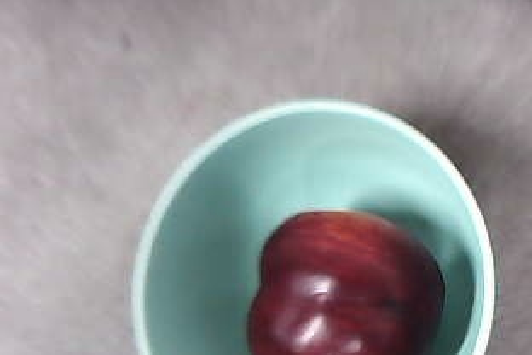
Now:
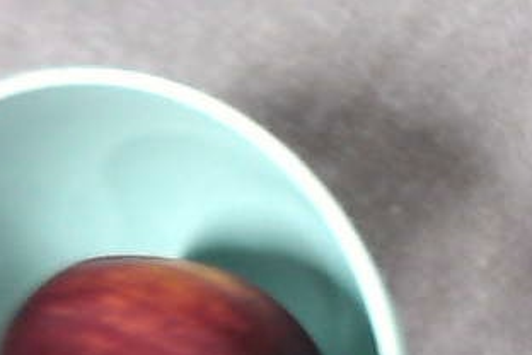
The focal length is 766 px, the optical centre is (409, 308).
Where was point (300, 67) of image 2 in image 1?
[413, 102]
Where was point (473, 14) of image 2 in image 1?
[520, 65]
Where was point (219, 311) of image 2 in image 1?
[382, 234]
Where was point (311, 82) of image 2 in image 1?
[420, 111]
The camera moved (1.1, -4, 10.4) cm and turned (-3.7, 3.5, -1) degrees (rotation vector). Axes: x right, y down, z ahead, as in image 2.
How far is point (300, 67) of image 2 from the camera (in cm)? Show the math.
Match in image 1: (413, 102)
Lens distortion: small
With the camera's turn undone = (413, 102) rotated by (3.7, -3.5, 1) degrees = (370, 47)
Disparity in x = 370 − 300 = 70 px
Pixels from centre = 370 − 409 = -39 px
Depth = (focal length × move right − pixels from centre × move ahead) ÷ disparity = (766 × 1.1 − (-39) × 10.4) ÷ 70 = (842.6 − (-405.6)) ÷ 70 = 1248.2 ÷ 70 = 17.8 cm
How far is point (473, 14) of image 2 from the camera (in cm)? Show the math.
Match in image 1: (520, 65)
Lens distortion: small
With the camera's turn undone = (520, 65) rotated by (3.7, -3.5, 1) degrees = (479, 13)
Disparity in x = 479 − 473 = 6 px, too small to triangulate
Depth by eye ≈ 17.3 cm
